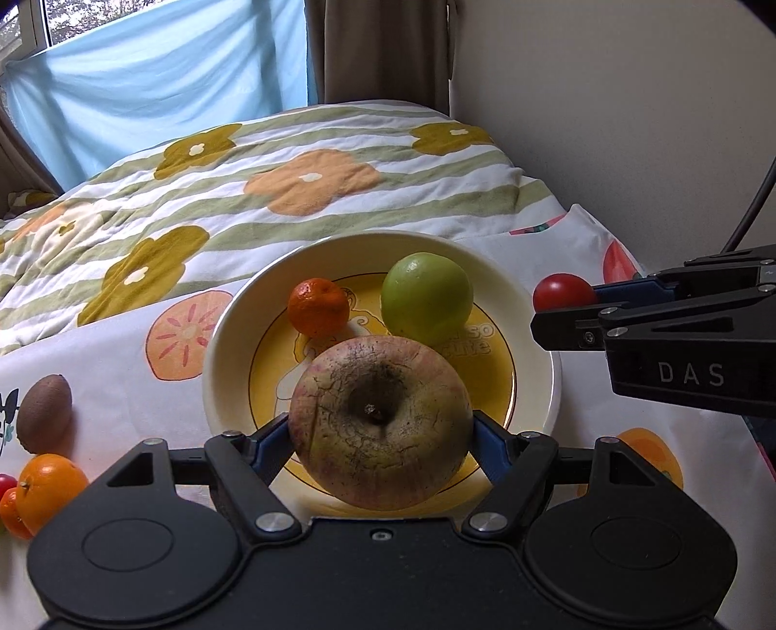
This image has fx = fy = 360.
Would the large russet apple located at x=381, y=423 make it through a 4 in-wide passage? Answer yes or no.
Yes
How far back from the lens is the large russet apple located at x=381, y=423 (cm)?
11.9 cm
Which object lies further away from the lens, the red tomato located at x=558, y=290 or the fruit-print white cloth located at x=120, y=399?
The fruit-print white cloth
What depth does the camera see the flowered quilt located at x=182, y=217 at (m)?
0.634 m
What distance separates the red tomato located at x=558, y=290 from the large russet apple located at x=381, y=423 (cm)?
10.1 cm
